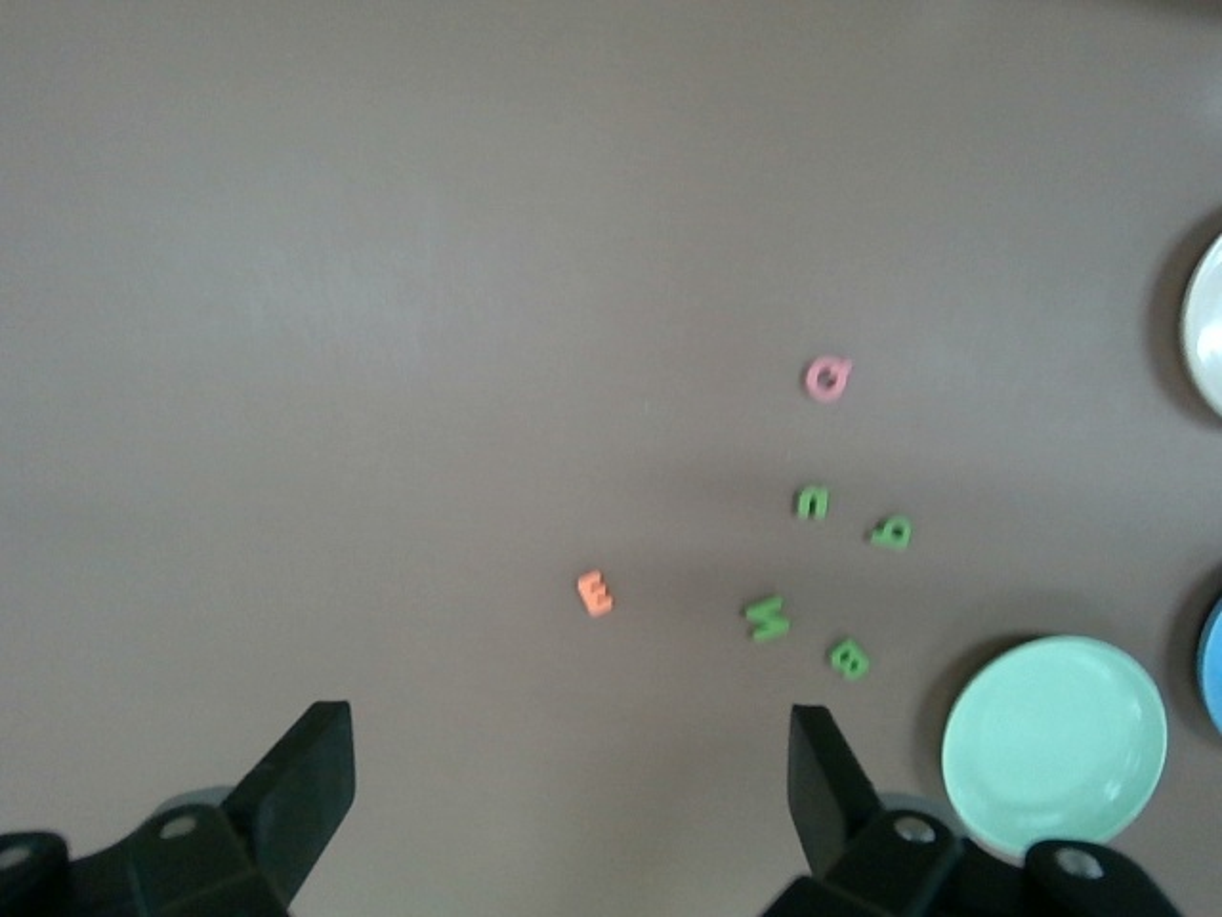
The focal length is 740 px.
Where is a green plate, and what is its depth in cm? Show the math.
Pixel: (1054, 744)
Opposite edges: (943, 760), (1165, 725)
Size in the image = √((1165 - 943)² + (760 - 725)²) = 225 px
Actual size ≈ 19.5 cm
Depth = focal length × actual size / size in the image = 740 × 19.5 / 225 = 64.1 cm
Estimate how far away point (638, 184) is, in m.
0.586
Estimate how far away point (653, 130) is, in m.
0.581
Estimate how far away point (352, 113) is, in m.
0.569
